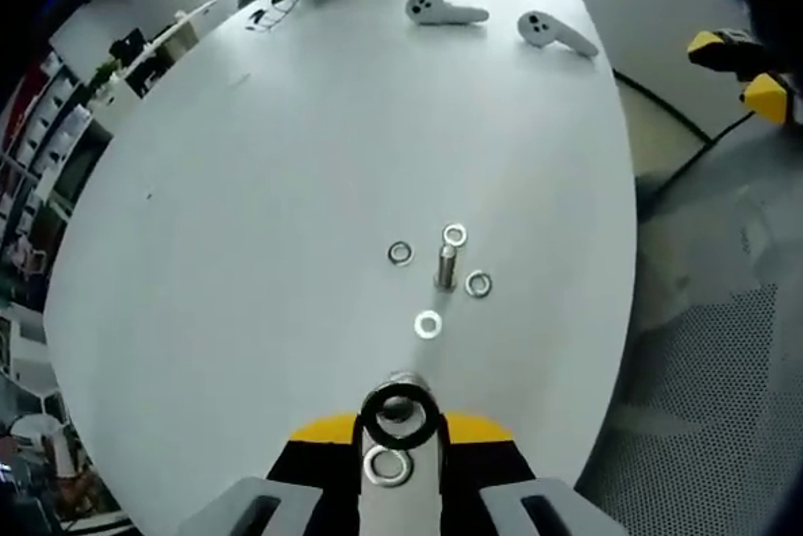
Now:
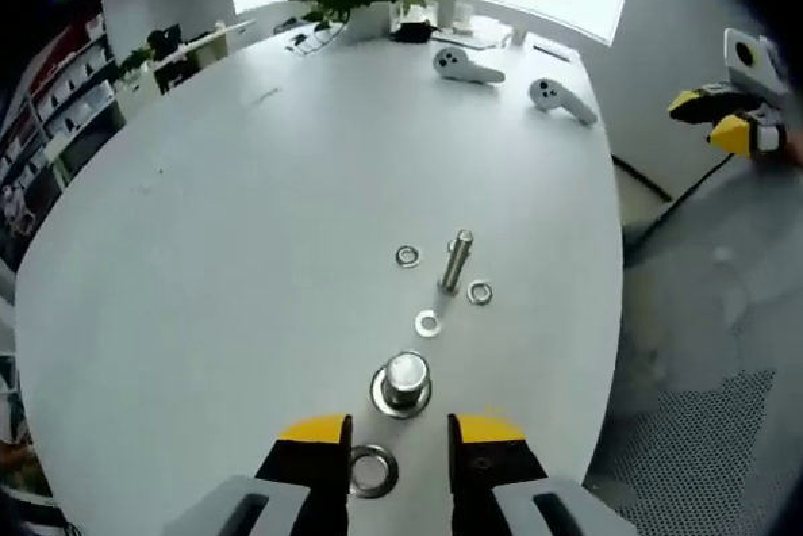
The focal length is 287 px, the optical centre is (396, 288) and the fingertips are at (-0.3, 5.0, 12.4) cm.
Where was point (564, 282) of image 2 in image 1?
[569, 258]
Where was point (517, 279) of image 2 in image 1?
[517, 264]
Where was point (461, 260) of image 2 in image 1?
[451, 267]
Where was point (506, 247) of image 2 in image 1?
[504, 227]
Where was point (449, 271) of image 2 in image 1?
[442, 274]
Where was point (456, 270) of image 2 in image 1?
[448, 273]
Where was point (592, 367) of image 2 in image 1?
[600, 341]
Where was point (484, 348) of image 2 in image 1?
[485, 343]
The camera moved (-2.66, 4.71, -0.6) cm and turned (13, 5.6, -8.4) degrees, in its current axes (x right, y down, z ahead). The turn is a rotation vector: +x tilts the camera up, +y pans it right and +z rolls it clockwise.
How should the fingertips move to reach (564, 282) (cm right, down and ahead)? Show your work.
Same point in image 1: (569, 258)
Lens distortion: large, but it mostly cancels out here
Without the rotation = (569, 258) rotated by (-13, -5.6, 8.4) degrees = (532, 346)
Parallax in y = 346 - 282 = 64 px
Pixels from centre = 346 - 288 = 58 px
Depth = (focal length * move down - pixels from centre * move ahead) / parallax = (287 * 4.71 - 58 * (-0.6)) / 64 = (1351.77 - (-34.8)) / 64 = 1386.57 / 64 = 21.7 cm
Right of the camera: about 14.5 cm
Down from the camera: about -0.6 cm
Offset = (right, down, depth) - fingertips = (14.5, -0.6, 21.7) - (-0.3, 5.0, 12.4) = (14.8, -5.6, 9.3) cm
Between the fingers? no
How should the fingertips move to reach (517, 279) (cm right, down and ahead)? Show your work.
Same point in image 1: (517, 264)
Lens distortion: small
Without the rotation = (517, 264) rotated by (-13, -5.6, 8.4) degrees = (484, 345)
Parallax in y = 345 - 279 = 66 px
Pixels from centre = 345 - 288 = 57 px
Depth = (focal length * move down - pixels from centre * move ahead) / parallax = (287 * 4.71 - 57 * (-0.6)) / 66 = (1351.77 - (-34.2)) / 66 = 1385.97 / 66 = 21.0 cm
Right of the camera: about 9.4 cm
Down from the camera: about -0.7 cm
Offset = (right, down, depth) - fingertips = (9.4, -0.7, 21.0) - (-0.3, 5.0, 12.4) = (9.7, -5.7, 8.6) cm
Between the fingers? no
